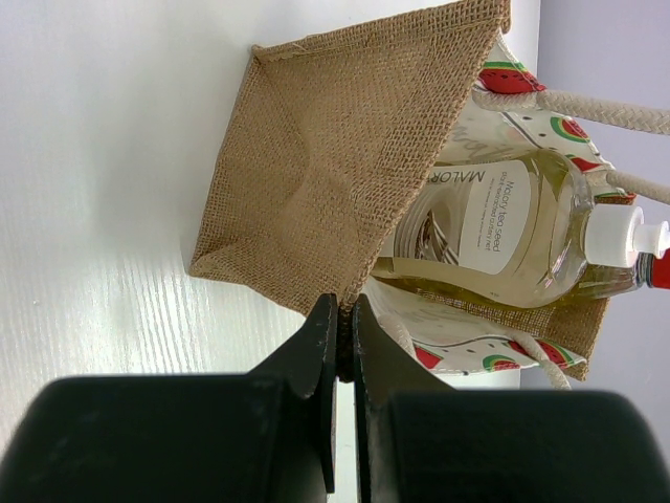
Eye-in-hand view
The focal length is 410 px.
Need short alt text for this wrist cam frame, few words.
Gripper pinching a burlap bag holding bottles

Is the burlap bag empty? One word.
No

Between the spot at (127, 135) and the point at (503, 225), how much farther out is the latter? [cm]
3 centimetres.

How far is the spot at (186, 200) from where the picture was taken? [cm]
22 centimetres.

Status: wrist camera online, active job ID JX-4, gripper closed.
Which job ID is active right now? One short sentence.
The active job ID is JX-4.

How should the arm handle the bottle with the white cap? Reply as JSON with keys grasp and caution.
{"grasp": "hold firmly around the body, not by the cap", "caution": "keep it upright once lifted, it has liquid inside"}

